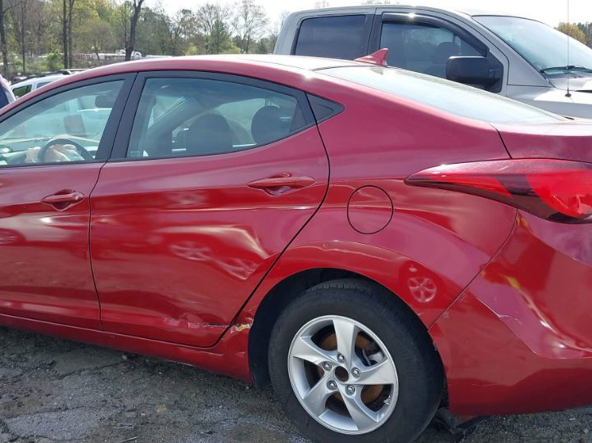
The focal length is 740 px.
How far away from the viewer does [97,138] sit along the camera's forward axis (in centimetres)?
357

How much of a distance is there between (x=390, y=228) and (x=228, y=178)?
2.44ft

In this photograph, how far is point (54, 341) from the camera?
4.37 meters

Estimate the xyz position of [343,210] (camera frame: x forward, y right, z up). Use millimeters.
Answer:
(2765, 175, 39)

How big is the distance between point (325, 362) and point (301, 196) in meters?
0.66

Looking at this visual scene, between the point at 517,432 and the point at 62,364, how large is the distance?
93.1 inches

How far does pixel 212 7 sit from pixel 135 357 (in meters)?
59.3

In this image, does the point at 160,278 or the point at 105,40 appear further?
the point at 105,40

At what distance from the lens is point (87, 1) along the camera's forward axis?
62.0m

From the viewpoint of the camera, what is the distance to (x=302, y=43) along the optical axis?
635cm

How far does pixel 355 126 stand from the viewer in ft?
9.33

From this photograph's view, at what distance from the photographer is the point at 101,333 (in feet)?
11.8

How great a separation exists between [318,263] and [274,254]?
0.66ft

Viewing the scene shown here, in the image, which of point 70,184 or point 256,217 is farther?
point 70,184

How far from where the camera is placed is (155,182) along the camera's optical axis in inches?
128

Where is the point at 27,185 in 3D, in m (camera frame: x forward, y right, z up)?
(3.69, -1.35, 0.18)

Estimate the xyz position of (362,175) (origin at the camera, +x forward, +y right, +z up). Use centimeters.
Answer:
(275, 24, 17)

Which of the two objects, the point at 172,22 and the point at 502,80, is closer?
the point at 502,80

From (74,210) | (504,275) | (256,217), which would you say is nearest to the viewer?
(504,275)

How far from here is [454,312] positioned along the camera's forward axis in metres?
2.56

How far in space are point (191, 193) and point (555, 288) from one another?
1.49 metres

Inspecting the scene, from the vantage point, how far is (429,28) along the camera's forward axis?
570 cm

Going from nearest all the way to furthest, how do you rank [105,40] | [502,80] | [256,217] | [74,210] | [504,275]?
[504,275] → [256,217] → [74,210] → [502,80] → [105,40]
